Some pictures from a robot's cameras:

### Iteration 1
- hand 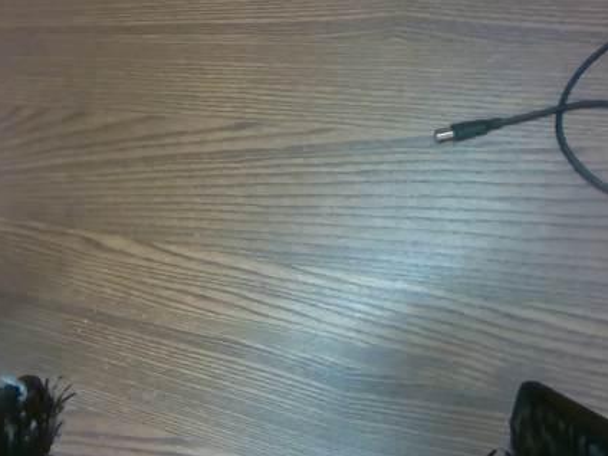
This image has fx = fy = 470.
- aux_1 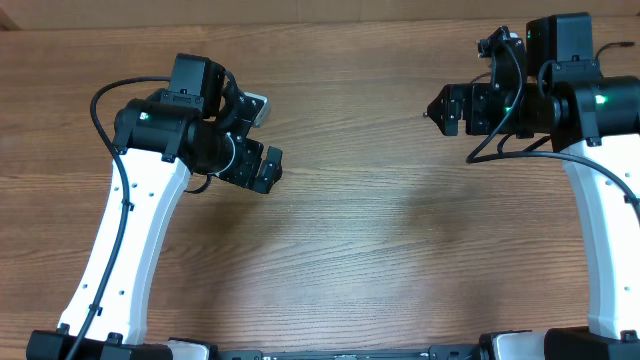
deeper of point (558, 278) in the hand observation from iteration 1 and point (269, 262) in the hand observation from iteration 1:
Point (269, 262) in the hand observation from iteration 1

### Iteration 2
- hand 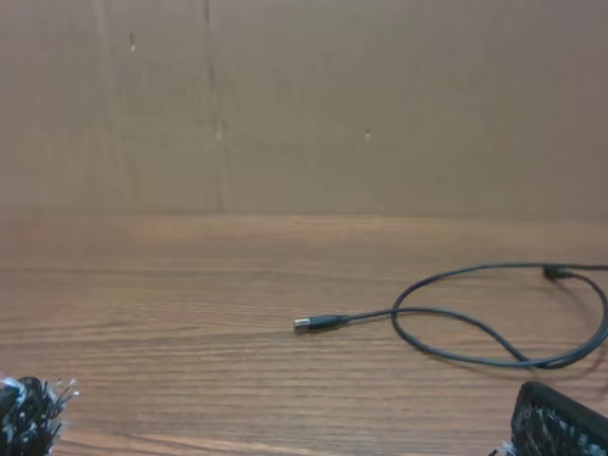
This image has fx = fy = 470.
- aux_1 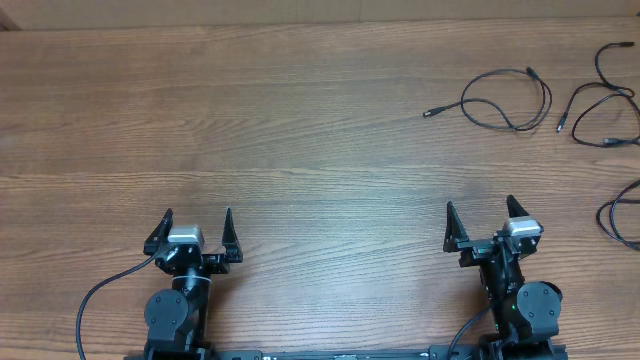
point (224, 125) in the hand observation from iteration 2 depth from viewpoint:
23.7in
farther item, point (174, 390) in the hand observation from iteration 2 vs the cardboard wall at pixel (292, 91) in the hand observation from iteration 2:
The cardboard wall at pixel (292, 91) in the hand observation from iteration 2
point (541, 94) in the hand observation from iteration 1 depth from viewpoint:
14.2in
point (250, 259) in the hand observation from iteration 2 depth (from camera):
20.7in
